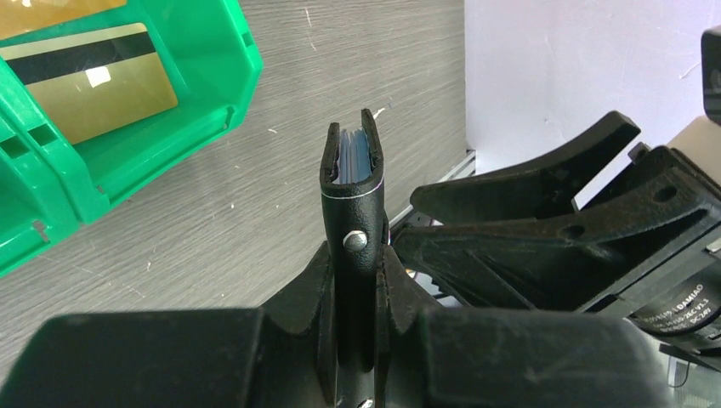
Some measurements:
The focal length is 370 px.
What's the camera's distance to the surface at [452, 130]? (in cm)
64.9 cm

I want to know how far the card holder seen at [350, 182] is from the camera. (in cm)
9.9 cm

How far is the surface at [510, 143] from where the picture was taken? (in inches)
26.8 in

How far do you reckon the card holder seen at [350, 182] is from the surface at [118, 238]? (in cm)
21.6 cm

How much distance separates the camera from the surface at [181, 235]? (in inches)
10.9 in

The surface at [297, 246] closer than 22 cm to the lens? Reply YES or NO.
NO

